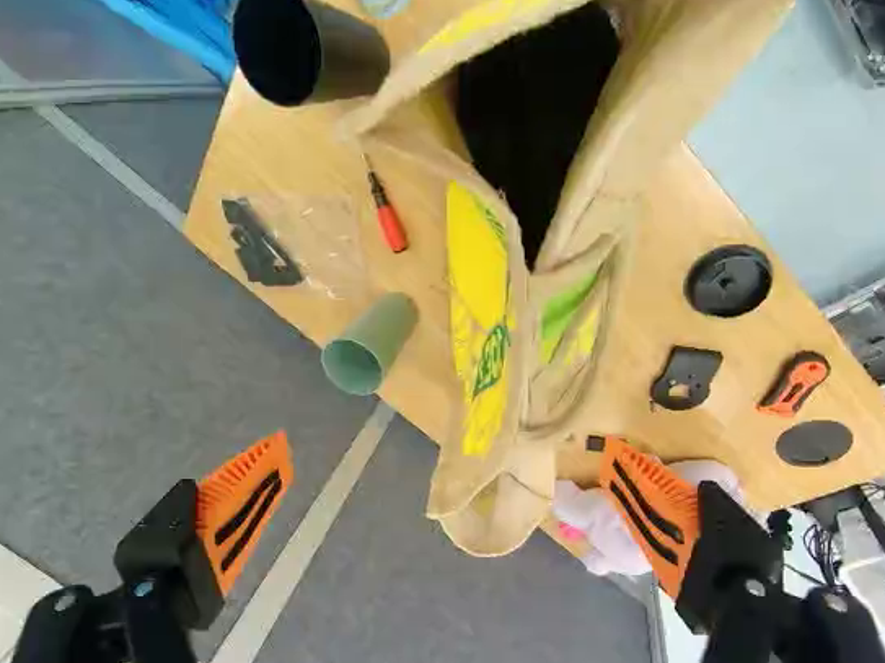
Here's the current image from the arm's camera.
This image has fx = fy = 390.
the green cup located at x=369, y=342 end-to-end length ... 17.3 cm
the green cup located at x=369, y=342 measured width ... 7.4 cm
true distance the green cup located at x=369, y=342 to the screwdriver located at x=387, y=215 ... 19.0 cm
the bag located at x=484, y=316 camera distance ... 45.4 cm
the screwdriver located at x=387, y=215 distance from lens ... 54.9 cm
